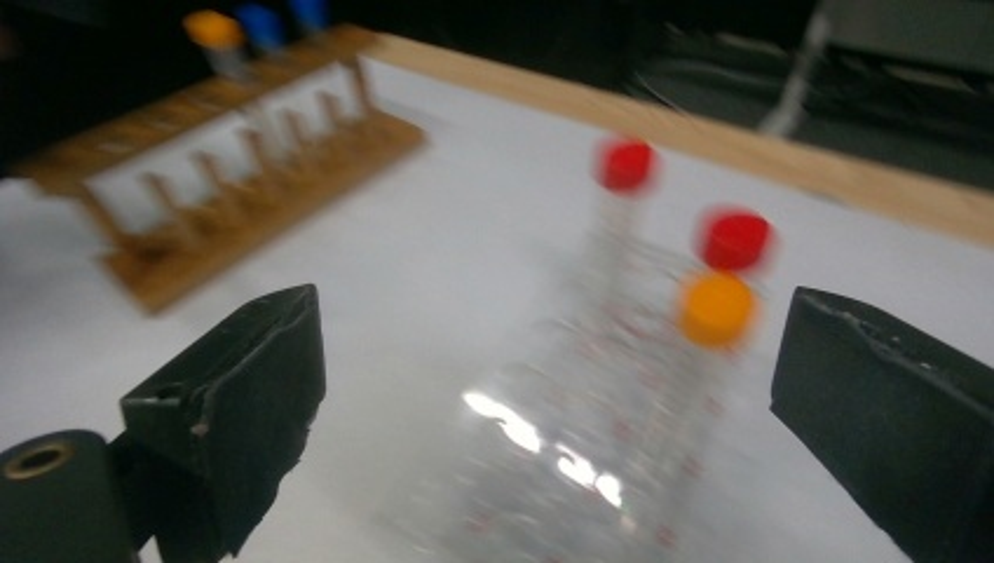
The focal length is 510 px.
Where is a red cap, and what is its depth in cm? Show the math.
Pixel: (737, 228)
Edge pixels: (702, 241), (767, 241)
Size in the image = 767 - 702 = 65 px
Physical size ~ 1.8 cm
Depth = focal length * physical size / size in the image = 510 * 1.8 / 65 = 14.1 cm
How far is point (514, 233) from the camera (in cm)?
34.6
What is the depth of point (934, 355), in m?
0.064
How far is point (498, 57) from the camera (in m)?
1.483
